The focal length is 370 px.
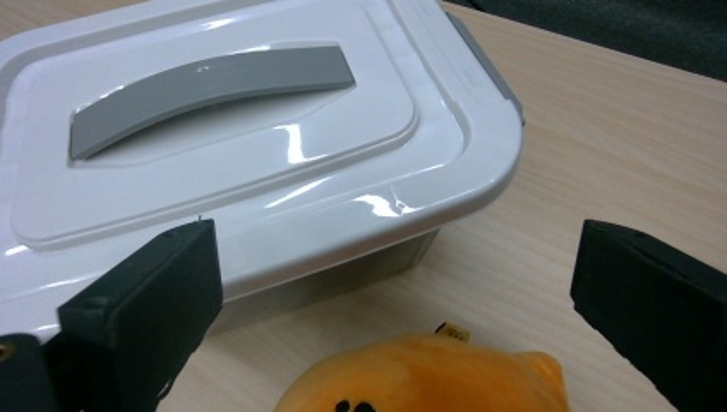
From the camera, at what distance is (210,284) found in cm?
8.1

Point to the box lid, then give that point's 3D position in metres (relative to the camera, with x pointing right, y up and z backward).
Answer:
[239,129], at (-0.053, 0.032, -0.159)

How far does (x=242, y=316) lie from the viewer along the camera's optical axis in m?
0.242

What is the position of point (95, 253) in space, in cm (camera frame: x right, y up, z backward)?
(-9.8, -1.7, -13.5)

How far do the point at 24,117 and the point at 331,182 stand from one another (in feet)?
0.494

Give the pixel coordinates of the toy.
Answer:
(429, 378)

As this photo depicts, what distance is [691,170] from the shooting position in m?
0.287

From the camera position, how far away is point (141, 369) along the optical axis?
61mm

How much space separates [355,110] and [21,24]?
0.487 m

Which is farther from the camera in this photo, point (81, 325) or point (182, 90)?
point (182, 90)

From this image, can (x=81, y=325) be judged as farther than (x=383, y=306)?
No

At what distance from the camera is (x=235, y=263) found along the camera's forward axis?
0.130 meters

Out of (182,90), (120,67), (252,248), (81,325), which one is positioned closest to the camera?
(81,325)

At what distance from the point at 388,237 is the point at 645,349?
0.081 m

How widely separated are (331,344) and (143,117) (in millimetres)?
170

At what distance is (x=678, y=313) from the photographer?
65 mm

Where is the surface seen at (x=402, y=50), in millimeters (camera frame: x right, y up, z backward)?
(19, 74, -177)

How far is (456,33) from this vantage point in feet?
0.589

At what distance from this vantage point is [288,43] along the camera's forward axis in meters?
0.186
